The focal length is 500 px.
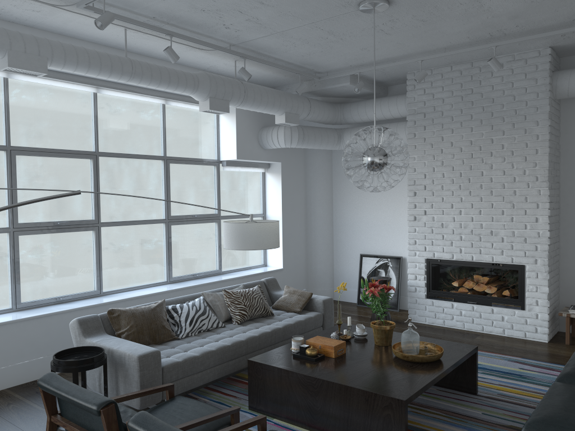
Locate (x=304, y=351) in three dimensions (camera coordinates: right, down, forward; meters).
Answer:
(0.13, 1.06, 3.88)

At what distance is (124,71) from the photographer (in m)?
4.49

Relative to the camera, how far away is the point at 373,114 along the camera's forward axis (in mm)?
6852

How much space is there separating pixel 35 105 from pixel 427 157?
18.3m

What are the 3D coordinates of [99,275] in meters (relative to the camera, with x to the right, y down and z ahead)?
(-2.05, 0.65, 5.43)

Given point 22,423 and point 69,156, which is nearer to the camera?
point 22,423

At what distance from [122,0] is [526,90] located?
426cm

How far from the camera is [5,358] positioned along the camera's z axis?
439 centimetres

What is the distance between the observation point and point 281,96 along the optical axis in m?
6.16

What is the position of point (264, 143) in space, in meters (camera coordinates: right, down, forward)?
(-0.32, -0.99, 6.91)

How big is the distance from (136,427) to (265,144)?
514 cm

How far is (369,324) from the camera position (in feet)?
21.0

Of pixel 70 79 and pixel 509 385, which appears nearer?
pixel 509 385

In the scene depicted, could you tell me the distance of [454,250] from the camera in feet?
19.9

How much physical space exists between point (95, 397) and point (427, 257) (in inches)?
187

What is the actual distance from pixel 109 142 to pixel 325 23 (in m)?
20.3

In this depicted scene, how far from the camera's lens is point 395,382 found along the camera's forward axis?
3311 mm

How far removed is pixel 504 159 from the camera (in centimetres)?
568

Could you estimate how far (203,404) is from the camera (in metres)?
3.21

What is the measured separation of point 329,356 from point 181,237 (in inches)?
891

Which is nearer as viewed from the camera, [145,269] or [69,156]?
[69,156]

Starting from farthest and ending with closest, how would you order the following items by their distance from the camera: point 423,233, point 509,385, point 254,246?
point 423,233 → point 509,385 → point 254,246

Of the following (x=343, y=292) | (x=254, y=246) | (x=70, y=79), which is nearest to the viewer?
(x=254, y=246)
